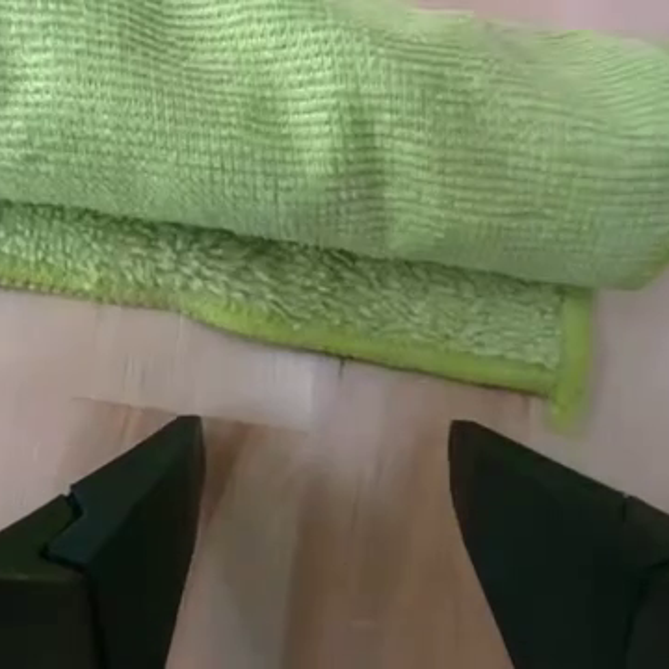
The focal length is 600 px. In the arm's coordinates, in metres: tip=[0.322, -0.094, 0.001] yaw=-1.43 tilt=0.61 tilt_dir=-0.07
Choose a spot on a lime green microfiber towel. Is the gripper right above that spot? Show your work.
Lime green microfiber towel: at (367, 183)
Going straight down, the gripper lands at: (326, 445)
Gap right in the image ≈ 0.001 m
Gap up in the image ≈ 0.038 m
Image right, in the arm's axes = (cos(yaw), sin(yaw)) = (cos(-1.43), sin(-1.43)) = (0.140, -0.990)
Image up, in the arm's axes = (-sin(yaw), cos(yaw)) = (0.990, 0.140)
Move = gap right × image right + gap up × image up = 0.001 × (0.140, -0.990) + 0.038 × (0.990, 0.140) = (0.038, 0.004) m
Target = tip + move = (0.322, -0.094) + (0.038, 0.004) = (0.360, -0.090) m
Length of the move = √(0.038² + 0.004²) = 0.038 m
Lined up (within 0.02 m)? 0.038 ≥ 0.02, so no
